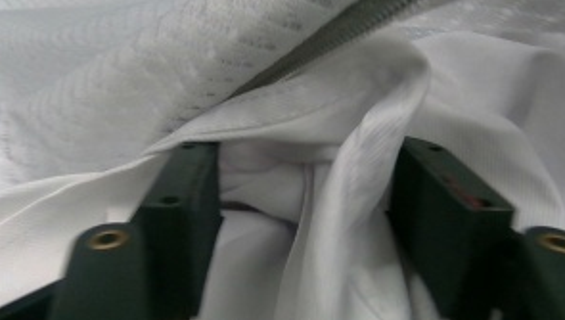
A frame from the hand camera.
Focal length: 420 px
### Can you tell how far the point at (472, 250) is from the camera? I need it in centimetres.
7.1 centimetres

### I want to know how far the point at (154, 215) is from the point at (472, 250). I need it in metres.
0.054 metres

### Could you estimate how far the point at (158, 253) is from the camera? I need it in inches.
2.8 inches

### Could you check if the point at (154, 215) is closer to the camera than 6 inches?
Yes

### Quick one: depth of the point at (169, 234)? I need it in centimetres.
7.0 centimetres

